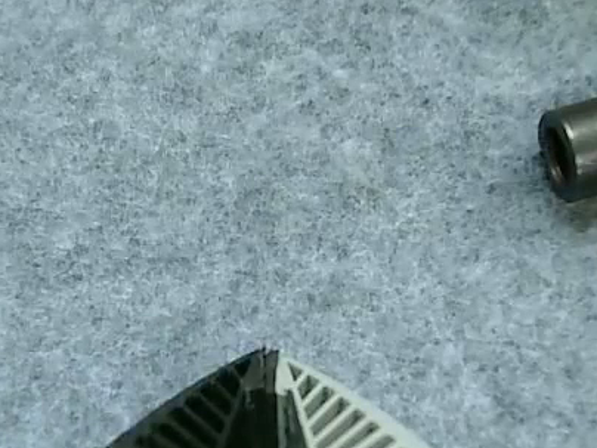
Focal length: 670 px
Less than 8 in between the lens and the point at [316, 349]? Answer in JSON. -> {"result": true}
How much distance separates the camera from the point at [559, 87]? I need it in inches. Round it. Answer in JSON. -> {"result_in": 5}
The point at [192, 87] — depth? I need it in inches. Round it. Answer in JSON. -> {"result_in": 5}
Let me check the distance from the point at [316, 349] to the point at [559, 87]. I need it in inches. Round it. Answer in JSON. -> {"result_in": 3}
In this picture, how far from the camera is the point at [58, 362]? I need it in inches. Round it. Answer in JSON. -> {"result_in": 5}
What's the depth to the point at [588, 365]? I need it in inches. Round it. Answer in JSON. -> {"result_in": 5}
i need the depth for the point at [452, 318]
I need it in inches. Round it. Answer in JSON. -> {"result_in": 5}
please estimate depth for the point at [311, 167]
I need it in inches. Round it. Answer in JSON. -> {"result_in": 5}
